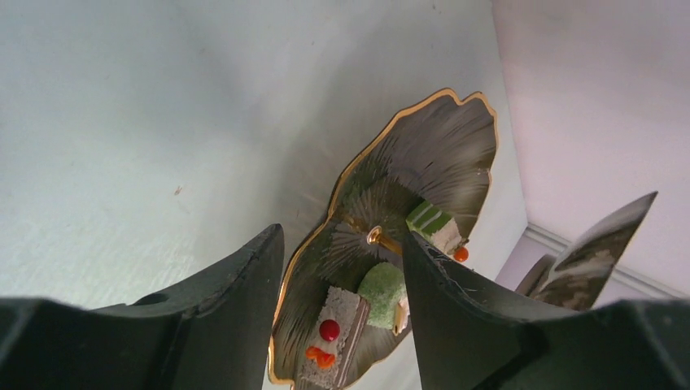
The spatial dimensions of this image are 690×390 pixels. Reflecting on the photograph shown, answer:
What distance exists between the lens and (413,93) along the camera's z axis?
0.782 ft

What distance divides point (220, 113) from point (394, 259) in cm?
21.3

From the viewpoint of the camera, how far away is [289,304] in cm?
21.7

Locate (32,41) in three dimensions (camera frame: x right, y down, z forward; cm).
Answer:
(-8.7, -4.3, 9.6)

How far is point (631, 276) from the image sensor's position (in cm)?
70.0

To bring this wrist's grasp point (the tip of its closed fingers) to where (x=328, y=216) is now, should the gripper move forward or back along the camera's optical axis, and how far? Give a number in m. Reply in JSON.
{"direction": "forward", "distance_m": 0.075}

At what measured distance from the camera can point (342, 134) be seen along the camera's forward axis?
8.01 inches

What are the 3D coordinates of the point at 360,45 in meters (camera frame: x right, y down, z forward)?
(0.007, -0.079, 0.184)

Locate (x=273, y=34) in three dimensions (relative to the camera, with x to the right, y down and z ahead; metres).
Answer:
(-0.031, -0.068, 0.146)

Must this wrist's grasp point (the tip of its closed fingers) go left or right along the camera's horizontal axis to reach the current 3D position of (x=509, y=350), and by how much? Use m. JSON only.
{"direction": "right", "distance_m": 0.027}

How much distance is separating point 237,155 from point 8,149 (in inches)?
2.98

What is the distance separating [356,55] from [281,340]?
0.565 ft

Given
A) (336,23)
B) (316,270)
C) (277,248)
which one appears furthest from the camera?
(316,270)

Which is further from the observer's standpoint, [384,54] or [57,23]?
[384,54]

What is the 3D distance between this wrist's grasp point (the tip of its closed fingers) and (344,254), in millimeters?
108

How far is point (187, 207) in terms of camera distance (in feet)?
0.499

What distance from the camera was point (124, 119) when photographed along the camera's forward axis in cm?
12.0

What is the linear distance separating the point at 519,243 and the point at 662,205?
0.467 m

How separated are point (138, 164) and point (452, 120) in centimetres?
22.1

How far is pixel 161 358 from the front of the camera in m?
0.054

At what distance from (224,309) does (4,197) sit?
0.085m

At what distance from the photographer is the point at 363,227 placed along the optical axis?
25.9cm

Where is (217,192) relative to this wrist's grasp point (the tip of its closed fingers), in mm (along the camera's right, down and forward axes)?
(-57, -19, 11)

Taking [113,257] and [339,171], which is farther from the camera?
[339,171]

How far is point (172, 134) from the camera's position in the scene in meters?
0.134

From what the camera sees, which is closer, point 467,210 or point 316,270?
point 316,270

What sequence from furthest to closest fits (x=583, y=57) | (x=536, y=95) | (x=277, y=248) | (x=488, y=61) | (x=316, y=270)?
(x=536, y=95) → (x=488, y=61) → (x=583, y=57) → (x=316, y=270) → (x=277, y=248)
